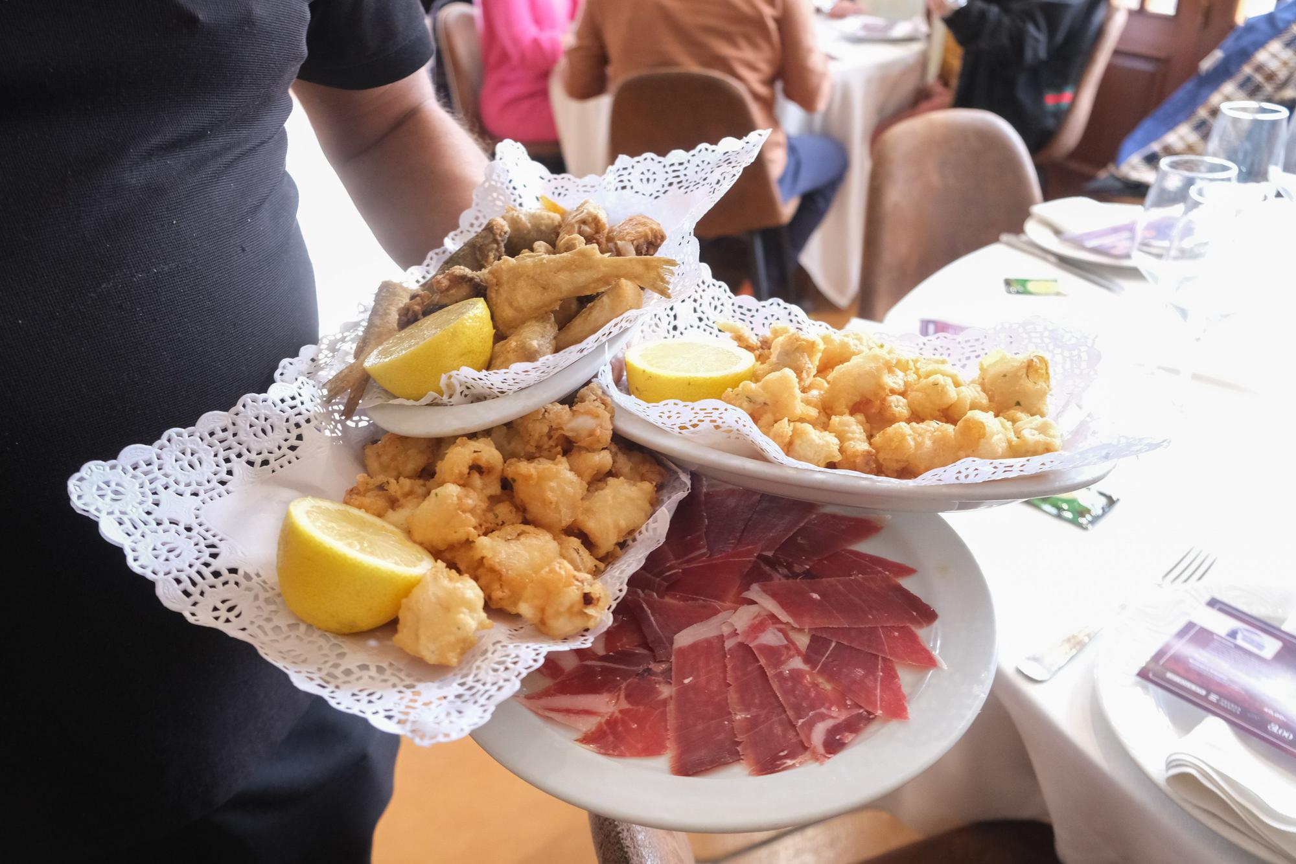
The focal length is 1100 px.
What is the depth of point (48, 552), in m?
0.621
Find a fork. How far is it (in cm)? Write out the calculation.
Pixel: (1087, 632)
Edges: (1022, 673), (1212, 554)
Apparent span = √((1212 - 1022)² + (673 - 554)²) = 224 px
True span ≈ 13.1 cm
Depth = focal length · true span / apparent span = 1100 · 13.1 / 224 = 64.3 cm
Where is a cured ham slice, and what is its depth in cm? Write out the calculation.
Pixel: (842, 602)
Edges: (744, 594), (934, 610)
Apparent span = √((934 - 744)² + (610 - 594)²) = 191 px
True span ≈ 10.5 cm
Depth = focal length · true span / apparent span = 1100 · 10.5 / 191 = 60.5 cm
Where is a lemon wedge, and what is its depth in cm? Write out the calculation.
Pixel: (345, 566)
Edges: (278, 540), (412, 589)
Apparent span = √((412 - 278)² + (589 - 540)²) = 143 px
True span ≈ 6.8 cm
Depth = focal length · true span / apparent span = 1100 · 6.8 / 143 = 52.3 cm
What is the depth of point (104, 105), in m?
0.613
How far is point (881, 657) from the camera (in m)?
0.575
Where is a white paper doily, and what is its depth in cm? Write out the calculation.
Pixel: (233, 545)
Edges: (88, 462), (529, 670)
Apparent span = √((529 - 88)² + (670 - 462)²) = 488 px
True span ≈ 24.1 cm
Depth = focal length · true span / apparent span = 1100 · 24.1 / 488 = 54.3 cm
